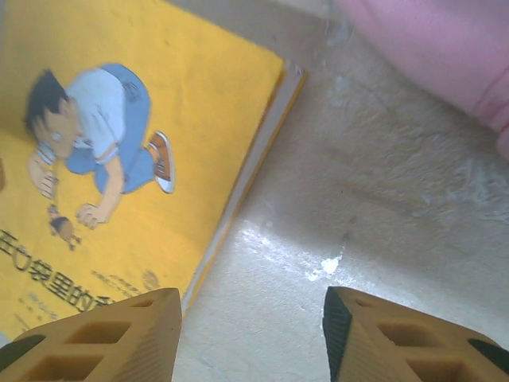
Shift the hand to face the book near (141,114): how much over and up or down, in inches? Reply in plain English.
Just 2 in to the left and 2 in up.
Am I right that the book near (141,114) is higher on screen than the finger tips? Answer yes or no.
Yes.
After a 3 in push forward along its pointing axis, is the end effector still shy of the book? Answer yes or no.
no
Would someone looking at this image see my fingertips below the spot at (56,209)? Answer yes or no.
Yes.
